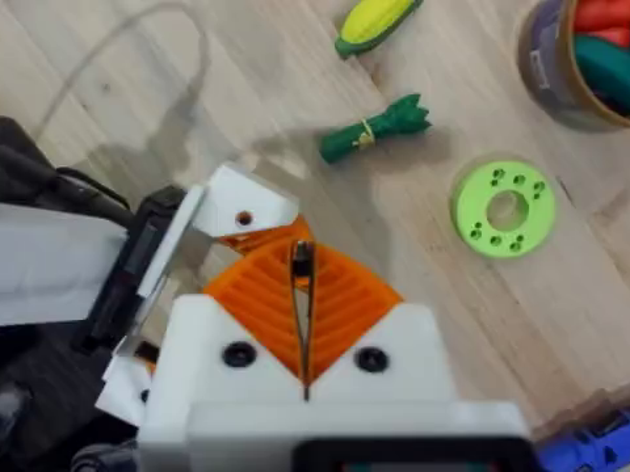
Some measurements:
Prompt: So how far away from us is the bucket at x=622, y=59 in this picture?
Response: 35.9 cm.

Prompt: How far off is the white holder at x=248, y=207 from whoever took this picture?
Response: 26.9 cm.

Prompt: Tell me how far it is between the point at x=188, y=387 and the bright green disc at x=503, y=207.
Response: 39.3 cm.

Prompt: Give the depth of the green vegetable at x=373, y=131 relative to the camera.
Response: 42.1 cm.

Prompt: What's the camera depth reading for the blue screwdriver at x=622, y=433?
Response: 46.5 cm.

